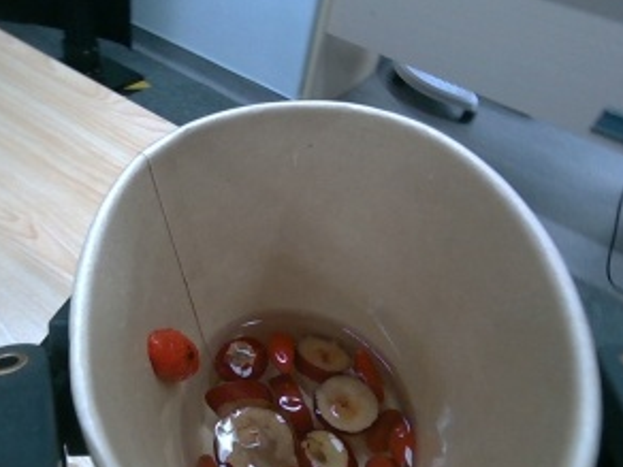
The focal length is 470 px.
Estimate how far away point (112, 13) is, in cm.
150.8
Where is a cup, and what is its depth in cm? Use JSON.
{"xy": [338, 306], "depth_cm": 14.1}
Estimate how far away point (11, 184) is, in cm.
37.9
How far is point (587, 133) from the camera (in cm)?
113.2
